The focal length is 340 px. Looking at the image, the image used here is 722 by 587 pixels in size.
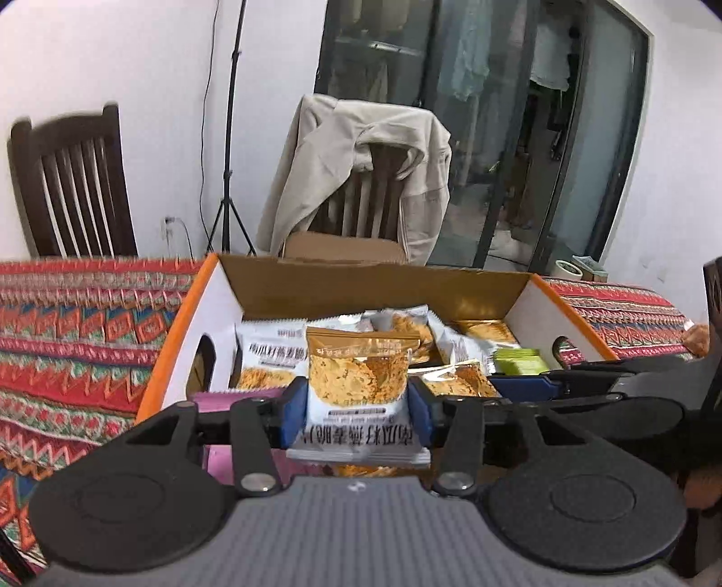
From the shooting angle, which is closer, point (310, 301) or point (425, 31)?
point (310, 301)

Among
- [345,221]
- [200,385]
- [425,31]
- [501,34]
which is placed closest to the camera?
[200,385]

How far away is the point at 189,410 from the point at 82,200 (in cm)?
80.3

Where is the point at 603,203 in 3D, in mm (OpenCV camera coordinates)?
(1872, -743, 1989)

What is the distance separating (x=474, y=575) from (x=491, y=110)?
7.792ft

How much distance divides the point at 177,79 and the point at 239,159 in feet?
1.74

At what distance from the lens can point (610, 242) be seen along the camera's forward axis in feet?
6.94

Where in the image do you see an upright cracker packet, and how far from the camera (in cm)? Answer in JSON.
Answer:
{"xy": [356, 384], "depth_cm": 14.3}

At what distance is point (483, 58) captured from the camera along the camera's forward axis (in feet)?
5.75

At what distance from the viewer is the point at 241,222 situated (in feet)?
5.19

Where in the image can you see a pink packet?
(225,397)

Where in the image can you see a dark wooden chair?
(72, 181)

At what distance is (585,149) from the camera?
1763 mm

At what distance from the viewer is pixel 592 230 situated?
7.014 ft

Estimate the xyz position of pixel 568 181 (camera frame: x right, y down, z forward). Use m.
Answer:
(1.456, -0.824, 1.897)

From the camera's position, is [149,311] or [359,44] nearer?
[149,311]

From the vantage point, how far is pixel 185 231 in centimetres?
134.9

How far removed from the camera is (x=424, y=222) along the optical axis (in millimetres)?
1085

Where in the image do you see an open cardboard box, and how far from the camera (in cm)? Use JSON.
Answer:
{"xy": [180, 325], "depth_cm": 18.8}

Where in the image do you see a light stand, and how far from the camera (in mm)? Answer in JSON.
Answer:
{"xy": [227, 158], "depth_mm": 1344}

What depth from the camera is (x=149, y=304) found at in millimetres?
308

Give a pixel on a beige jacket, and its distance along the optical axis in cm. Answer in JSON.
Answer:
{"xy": [323, 151], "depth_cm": 93.7}

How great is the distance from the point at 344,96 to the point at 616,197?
2.12m
